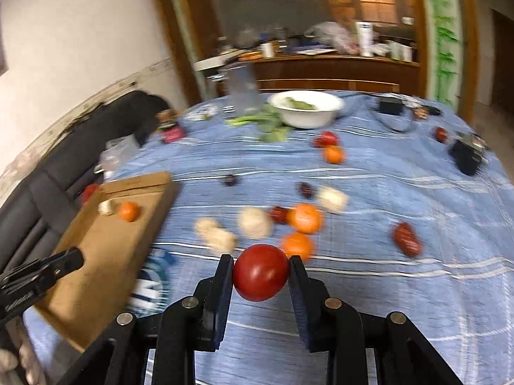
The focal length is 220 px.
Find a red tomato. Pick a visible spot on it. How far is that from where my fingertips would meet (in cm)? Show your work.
Where the fingertips would meet: pixel (260, 264), depth ≈ 12.9 cm
Red tomato: pixel (261, 272), depth ≈ 10.2 cm
Forward = object depth - fingertip depth = 10.2 - 12.9 = -2.7 cm
Right of the fingertips ≈ 0.0 cm
Down from the fingertips ≈ -0.3 cm
Distance = √(forward² + right² + down²) = √((-2.7)² + 0.0² + (-0.3)²) = 2.7 cm
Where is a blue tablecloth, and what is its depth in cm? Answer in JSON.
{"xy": [423, 279], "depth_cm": 17.0}
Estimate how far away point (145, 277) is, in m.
0.246
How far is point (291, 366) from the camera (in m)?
0.149
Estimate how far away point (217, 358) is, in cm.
16.5
